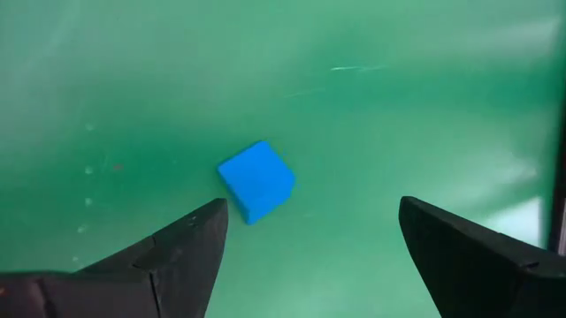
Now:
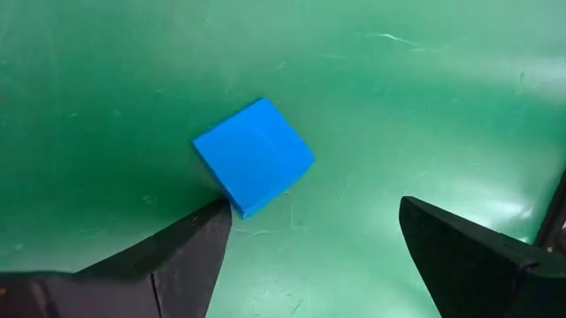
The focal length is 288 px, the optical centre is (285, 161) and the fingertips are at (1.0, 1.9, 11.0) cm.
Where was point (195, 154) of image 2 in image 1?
[218, 175]
